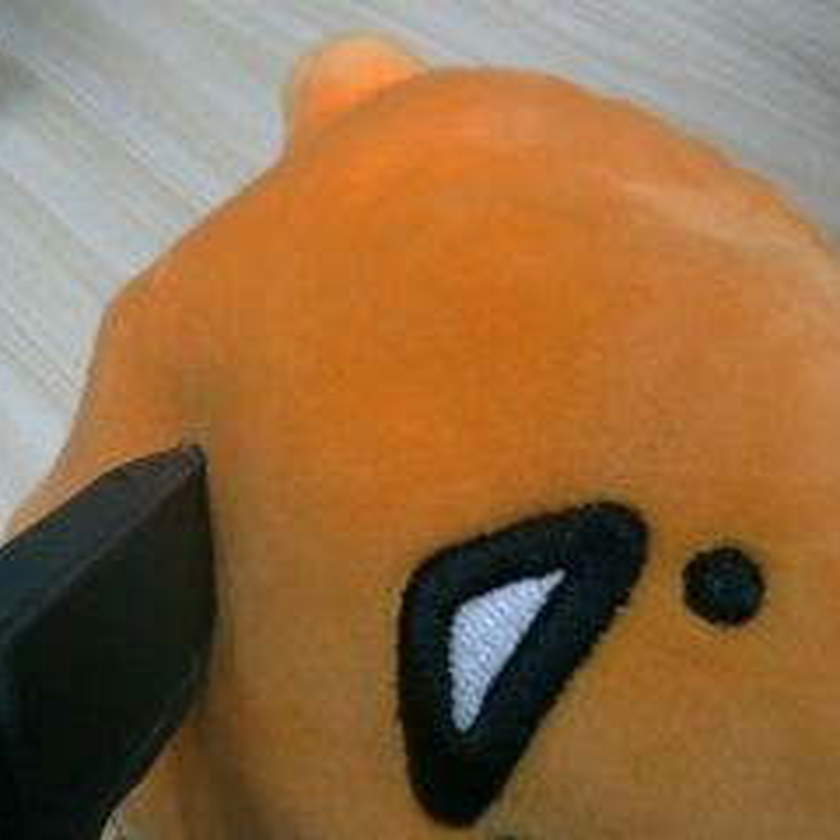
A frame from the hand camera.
Quick one: depth of the toy (inches)? Around 2.9 inches
Quick one: depth of the black-and-white stitched eye (inches)? Around 2.7 inches
Ignore everything else; how wide is the black-and-white stitched eye (inches)? Around 0.7 inches
Longest side of the black-and-white stitched eye — how long (inches)? Around 1.0 inches
In the actual world, the toy at (x=561, y=404) is how far from the black-and-white stitched eye at (x=509, y=638) (inches)? Around 0.9 inches
